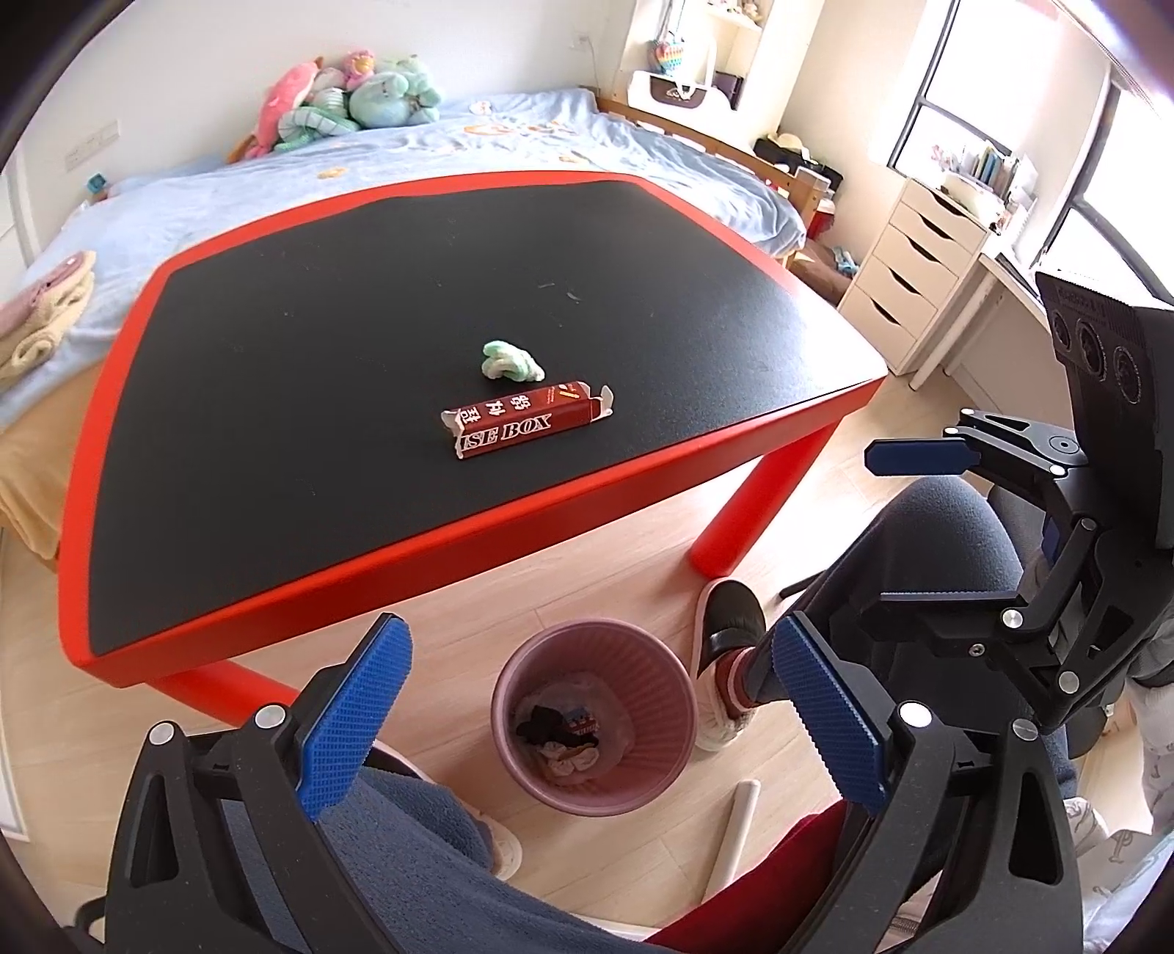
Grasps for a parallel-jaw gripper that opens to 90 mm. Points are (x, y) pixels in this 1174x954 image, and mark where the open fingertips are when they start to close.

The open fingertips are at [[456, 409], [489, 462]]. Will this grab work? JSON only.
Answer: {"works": true}

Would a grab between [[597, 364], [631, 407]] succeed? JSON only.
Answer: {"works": false, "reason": "misses"}

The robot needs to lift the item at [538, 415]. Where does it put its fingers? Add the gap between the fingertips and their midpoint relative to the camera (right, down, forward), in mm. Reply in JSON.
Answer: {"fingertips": [[483, 394], [561, 454]], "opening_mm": 61, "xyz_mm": [-39, -40, 243]}

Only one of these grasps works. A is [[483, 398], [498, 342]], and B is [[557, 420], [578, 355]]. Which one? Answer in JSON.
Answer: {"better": "A", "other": "misses"}

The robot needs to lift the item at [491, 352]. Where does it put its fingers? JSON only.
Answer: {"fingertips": [[479, 402], [510, 341]]}

